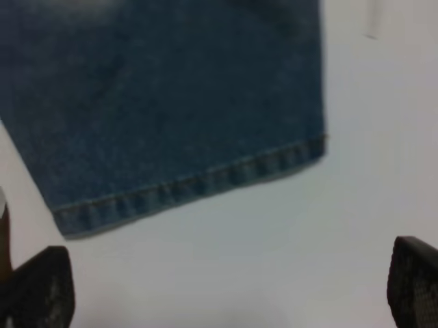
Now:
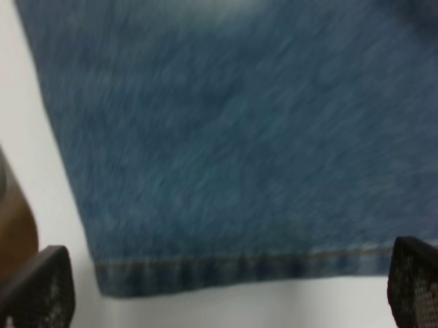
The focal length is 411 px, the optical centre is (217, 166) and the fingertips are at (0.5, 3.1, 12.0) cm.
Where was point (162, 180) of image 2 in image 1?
[86, 140]
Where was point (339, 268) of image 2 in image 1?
[231, 180]
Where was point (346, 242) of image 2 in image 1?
[231, 159]
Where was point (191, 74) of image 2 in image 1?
[88, 56]
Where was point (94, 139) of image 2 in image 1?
[30, 117]
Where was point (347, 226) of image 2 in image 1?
[227, 147]
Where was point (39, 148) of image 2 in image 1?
out of view
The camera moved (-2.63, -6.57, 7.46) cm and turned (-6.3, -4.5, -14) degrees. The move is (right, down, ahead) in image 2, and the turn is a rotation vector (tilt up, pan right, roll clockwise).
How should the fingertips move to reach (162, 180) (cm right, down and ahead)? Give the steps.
In image 1: (86, 140)
Lens distortion: small
Corrected for the turn = (86, 140) rotated by (6.3, 4.5, 14) degrees = (134, 68)
Shift in y = 68 - 180 = -112 px
Pixels from centre = 68 - 166 = -98 px
Depth = (focal length × move down - pixels from centre × move ahead) / shift = (411 × (-6.57) - (-98) × 7.46) / (-112) = (-2700.27 - (-731.08)) / (-112) = -1969.19 / (-112) = 17.6 cm
Right of the camera = (x - centre x) × depth / focal length = (162 - 217) × 17.6 / 411 = -2.4 cm
Down from the camera = (y - centre y) × depth / focal length = (180 - 166) × 17.6 / 411 = 0.6 cm
From the fingertips = (right, down, depth) - fingertips = (-2.4, 0.6, 17.6) - (0.5, 3.1, 12.0) = (-2.9, -2.5, 5.6) cm
Would the fingertips close on that exact spot? no
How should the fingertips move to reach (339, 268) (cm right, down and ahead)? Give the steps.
In image 1: (231, 180)
Lens distortion: small
Corrected for the turn = (231, 180) rotated by (6.3, 4.5, 14) degrees = (265, 142)
Shift in y = 142 - 268 = -126 px
Pixels from centre = 142 - 166 = -24 px
Depth = (focal length × move down - pixels from centre × move ahead) / shift = (411 × (-6.57) - (-24) × 7.46) / (-126) = (-2700.27 - (-179.04)) / (-126) = -2521.23 / (-126) = 20.0 cm
Right of the camera ≈ 5.8 cm
Down from the camera ≈ 4.9 cm
From the fingertips = (right, down, depth) - fingertips = (5.8, 4.9, 20.0) - (0.5, 3.1, 12.0) = (5.3, 1.8, 8.0) cm
Would the fingertips close on that exact spot? no
